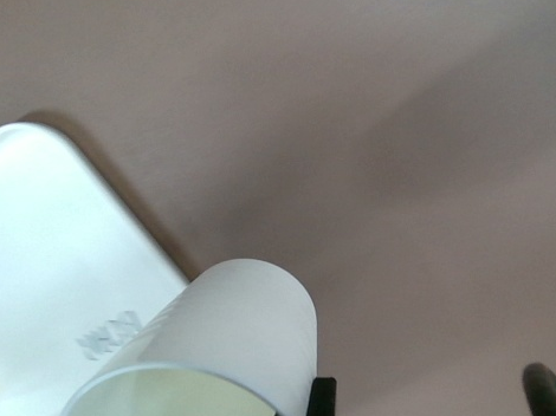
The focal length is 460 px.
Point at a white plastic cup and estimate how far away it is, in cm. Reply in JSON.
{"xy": [225, 359], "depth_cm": 11.5}
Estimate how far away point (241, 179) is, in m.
0.299
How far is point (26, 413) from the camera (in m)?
0.401
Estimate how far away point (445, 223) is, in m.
0.302
